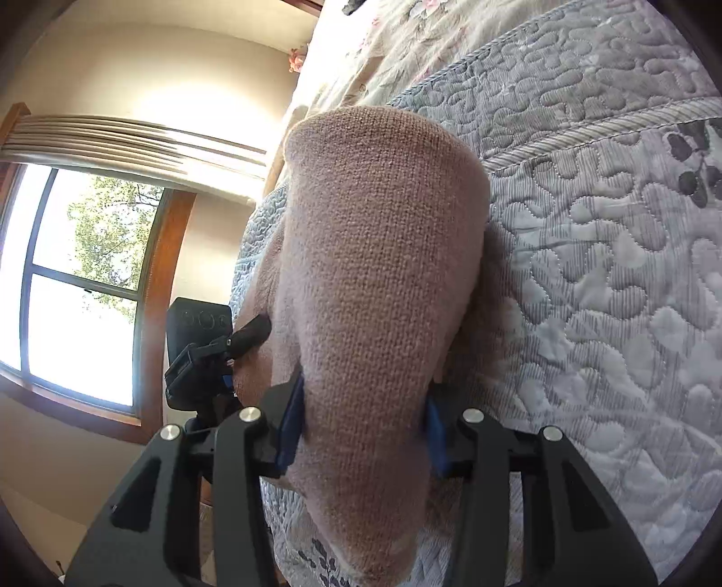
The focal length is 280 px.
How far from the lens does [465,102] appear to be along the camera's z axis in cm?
18.4

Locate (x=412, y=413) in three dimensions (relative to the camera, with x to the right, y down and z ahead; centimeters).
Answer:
(1.8, 4.1, 9.1)

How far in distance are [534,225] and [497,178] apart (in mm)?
42

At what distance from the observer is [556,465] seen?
5.1 cm

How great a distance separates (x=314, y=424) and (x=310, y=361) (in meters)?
0.024

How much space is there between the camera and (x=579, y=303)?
0.102 meters

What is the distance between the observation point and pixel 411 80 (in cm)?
25.6

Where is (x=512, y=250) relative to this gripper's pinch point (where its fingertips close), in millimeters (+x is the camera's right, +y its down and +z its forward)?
(86, -63, 12)

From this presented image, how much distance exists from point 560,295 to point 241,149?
1.498 meters

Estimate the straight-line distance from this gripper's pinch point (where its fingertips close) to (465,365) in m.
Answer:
0.065

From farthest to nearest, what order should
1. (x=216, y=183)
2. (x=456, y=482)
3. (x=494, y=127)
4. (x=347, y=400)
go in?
(x=216, y=183) → (x=494, y=127) → (x=456, y=482) → (x=347, y=400)

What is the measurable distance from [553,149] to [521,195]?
0.037m

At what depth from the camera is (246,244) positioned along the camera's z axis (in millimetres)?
694

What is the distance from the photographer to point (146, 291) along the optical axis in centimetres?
127.5

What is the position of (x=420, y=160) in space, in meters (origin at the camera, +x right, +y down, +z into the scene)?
(0.022, -0.051, 0.093)

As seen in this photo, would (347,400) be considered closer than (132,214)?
Yes

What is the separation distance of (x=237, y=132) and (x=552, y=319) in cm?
160.7

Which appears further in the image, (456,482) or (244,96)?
(244,96)

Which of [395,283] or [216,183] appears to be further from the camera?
[216,183]

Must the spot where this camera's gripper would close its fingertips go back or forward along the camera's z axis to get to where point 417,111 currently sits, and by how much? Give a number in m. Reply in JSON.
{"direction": "forward", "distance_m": 0.116}

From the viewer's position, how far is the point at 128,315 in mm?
1313

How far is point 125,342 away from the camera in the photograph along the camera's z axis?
1.307 meters

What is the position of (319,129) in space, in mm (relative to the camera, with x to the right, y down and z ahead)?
(-17, -68, 97)

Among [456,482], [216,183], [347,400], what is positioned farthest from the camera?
[216,183]

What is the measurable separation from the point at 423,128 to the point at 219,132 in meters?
1.531

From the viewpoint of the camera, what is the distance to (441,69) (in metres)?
0.216

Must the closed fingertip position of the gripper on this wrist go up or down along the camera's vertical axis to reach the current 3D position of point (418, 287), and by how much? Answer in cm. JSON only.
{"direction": "up", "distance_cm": 4.0}
